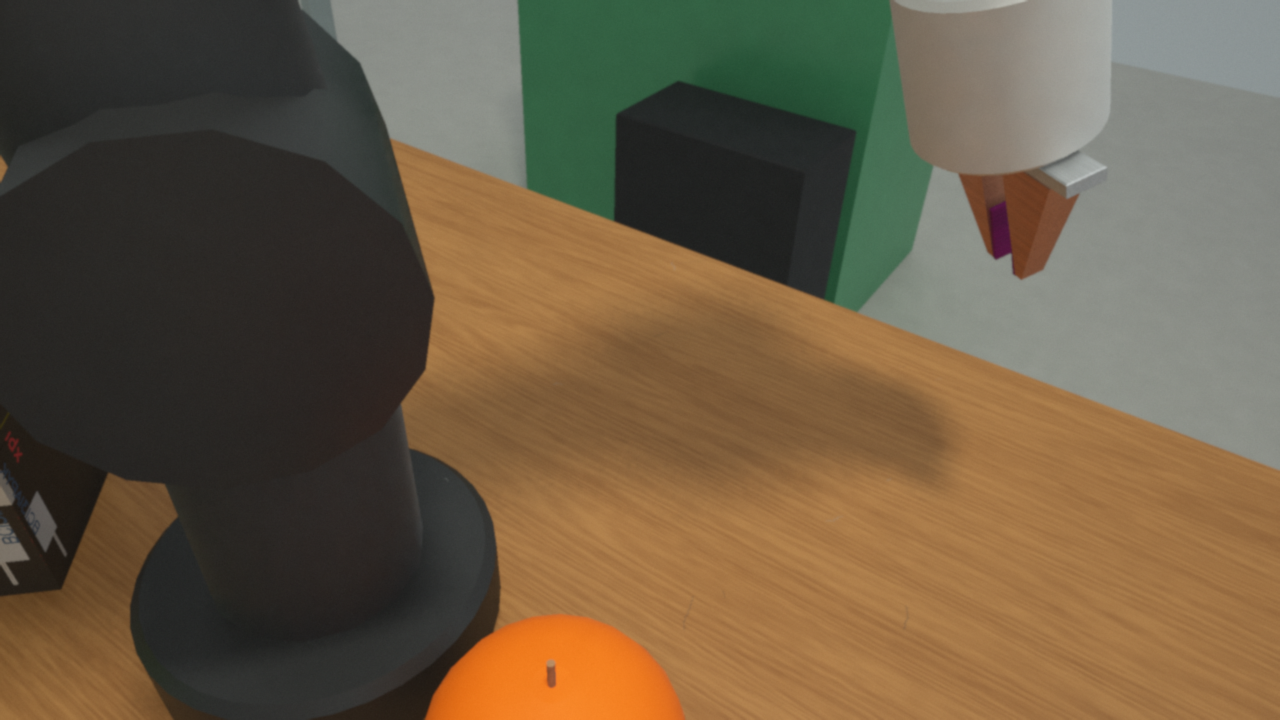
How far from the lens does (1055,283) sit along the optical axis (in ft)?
7.66

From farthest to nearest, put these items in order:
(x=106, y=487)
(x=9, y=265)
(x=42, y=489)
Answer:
(x=106, y=487) → (x=42, y=489) → (x=9, y=265)

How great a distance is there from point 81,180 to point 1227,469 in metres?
0.49

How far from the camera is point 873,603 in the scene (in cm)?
37.1

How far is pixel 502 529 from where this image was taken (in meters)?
0.40

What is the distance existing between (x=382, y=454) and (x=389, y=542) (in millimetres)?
38

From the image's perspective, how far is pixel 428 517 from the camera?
0.35m

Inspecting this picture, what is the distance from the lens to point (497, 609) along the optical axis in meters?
0.35

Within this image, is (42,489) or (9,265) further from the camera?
(42,489)

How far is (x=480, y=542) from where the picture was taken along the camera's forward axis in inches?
13.60

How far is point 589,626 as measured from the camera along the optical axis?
27.6 centimetres

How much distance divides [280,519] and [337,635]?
0.06 meters

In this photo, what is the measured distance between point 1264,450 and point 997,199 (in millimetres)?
1904

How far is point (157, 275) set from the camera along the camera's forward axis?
197mm

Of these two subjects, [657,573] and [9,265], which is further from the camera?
[657,573]

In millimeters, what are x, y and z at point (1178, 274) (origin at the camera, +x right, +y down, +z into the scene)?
(1446, -230, 2390)

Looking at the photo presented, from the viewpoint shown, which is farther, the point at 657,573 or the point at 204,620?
the point at 657,573

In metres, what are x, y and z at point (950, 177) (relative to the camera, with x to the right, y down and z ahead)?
(0.979, -0.575, 2.807)

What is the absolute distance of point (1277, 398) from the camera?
1.99m

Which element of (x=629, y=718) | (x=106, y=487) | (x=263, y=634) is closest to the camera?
(x=629, y=718)

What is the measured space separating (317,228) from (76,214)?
0.05 meters

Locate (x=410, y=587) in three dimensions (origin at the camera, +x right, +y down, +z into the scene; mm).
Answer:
(-84, 84, 328)

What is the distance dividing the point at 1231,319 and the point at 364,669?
249.7 centimetres
